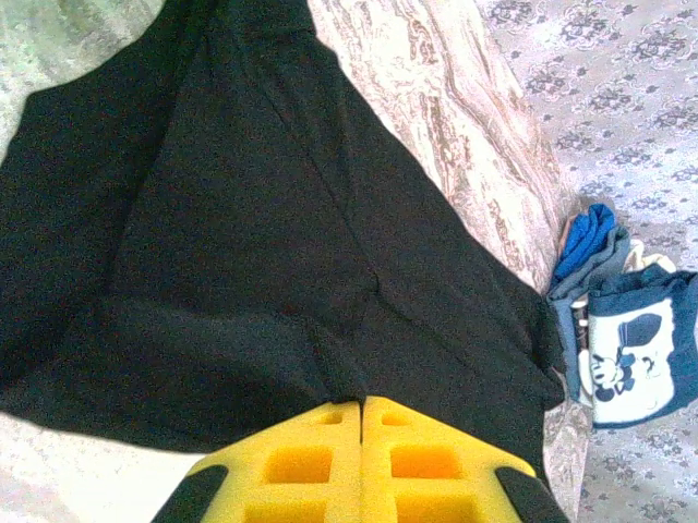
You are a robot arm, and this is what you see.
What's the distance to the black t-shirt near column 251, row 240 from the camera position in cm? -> 28.5
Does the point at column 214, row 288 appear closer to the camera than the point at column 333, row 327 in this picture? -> Yes.
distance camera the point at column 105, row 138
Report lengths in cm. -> 23.0
